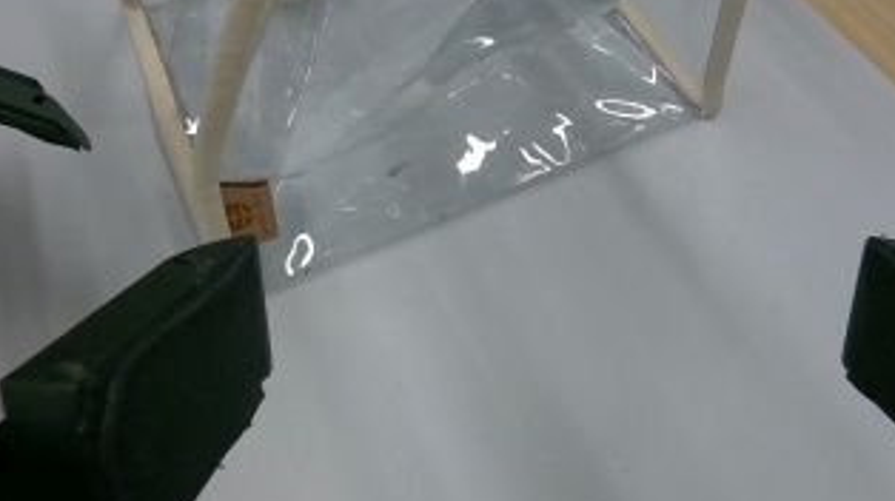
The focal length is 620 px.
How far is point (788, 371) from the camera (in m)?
0.248
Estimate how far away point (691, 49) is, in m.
0.332
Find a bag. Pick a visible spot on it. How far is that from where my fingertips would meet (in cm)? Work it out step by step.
Where the fingertips would meet: pixel (552, 257), depth ≈ 11.2 cm
Bag: pixel (406, 46), depth ≈ 33.5 cm
Forward = object depth − fingertip depth = 33.5 − 11.2 = 22.3 cm
Right of the fingertips ≈ -6.1 cm
Down from the fingertips ≈ -10.1 cm
Distance = √(forward² + right² + down²) = √(22.3² + (-6.1)² + (-10.1)²) = 25.2 cm
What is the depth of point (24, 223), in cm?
27.6
